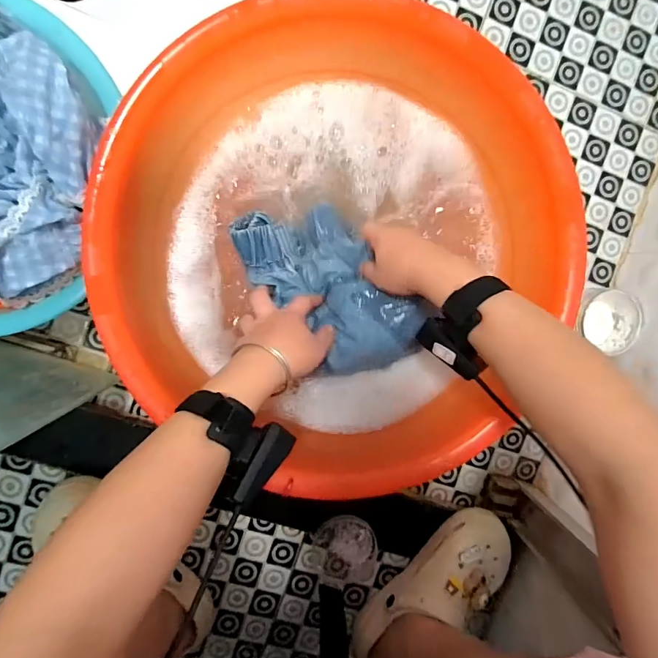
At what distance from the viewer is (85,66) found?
0.388m

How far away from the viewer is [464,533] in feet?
1.675

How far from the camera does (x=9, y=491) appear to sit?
1.677ft

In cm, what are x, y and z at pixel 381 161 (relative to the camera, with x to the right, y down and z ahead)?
(6.3, -19.8, 47.3)

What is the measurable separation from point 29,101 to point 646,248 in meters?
0.668

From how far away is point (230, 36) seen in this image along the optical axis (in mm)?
355

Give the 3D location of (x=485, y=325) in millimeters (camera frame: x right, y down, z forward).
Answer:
(129, -4, 329)

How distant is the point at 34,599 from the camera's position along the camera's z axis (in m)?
0.224

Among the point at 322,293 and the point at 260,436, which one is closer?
the point at 260,436

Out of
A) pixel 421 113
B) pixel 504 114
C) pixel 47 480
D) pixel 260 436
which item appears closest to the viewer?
pixel 260 436

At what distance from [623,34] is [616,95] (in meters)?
0.074

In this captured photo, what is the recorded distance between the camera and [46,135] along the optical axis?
331mm

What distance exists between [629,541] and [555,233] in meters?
0.296

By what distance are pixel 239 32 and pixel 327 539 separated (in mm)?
559

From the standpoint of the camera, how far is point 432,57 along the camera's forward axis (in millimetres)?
399

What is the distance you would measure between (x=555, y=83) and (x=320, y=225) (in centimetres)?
37.6

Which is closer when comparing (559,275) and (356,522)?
(559,275)

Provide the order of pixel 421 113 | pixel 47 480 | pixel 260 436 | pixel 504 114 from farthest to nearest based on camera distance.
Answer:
pixel 47 480, pixel 421 113, pixel 504 114, pixel 260 436

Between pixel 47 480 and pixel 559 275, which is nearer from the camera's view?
pixel 559 275

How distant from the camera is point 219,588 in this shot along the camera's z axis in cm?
53.7

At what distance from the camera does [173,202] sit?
0.443 m

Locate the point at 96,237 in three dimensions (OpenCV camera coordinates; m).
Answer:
(-0.201, -0.081, 0.366)

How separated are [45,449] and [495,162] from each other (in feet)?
2.008
